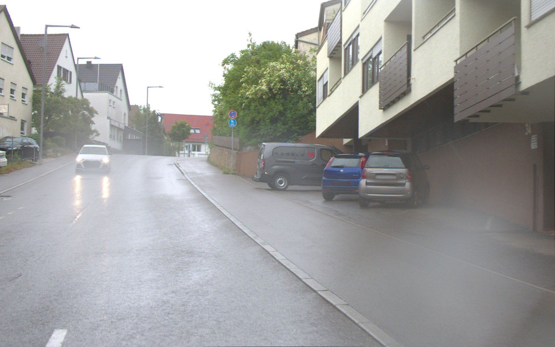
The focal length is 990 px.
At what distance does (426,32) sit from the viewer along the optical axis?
2483cm

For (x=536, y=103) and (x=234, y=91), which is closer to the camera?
(x=536, y=103)

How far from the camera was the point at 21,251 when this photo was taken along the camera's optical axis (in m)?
15.8

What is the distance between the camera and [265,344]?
820 cm

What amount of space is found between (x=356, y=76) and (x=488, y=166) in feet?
40.6

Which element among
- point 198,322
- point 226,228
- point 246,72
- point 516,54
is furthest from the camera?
point 246,72

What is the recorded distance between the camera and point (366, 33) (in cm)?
3464

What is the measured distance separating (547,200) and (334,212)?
6746mm

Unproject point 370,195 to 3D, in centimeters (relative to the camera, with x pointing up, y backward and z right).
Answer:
(-70, -2693, 257)

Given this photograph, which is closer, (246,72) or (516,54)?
(516,54)

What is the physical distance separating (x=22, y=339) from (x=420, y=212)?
61.5ft

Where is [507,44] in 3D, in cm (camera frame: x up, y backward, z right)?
(257, -2045, 479)

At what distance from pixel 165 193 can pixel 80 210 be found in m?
8.27

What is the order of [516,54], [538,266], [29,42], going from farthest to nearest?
[29,42] > [516,54] > [538,266]

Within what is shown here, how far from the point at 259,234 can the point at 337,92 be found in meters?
24.0

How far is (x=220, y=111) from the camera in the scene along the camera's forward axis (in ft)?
218

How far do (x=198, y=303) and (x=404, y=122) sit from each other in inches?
745

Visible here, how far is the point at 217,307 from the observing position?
10.1 meters

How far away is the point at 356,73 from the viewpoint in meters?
37.8

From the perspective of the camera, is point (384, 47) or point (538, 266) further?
point (384, 47)

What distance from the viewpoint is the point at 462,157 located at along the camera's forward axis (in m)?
27.7

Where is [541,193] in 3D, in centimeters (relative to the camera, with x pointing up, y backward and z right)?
(-49, -2080, 559)

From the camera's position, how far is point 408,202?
26.8m
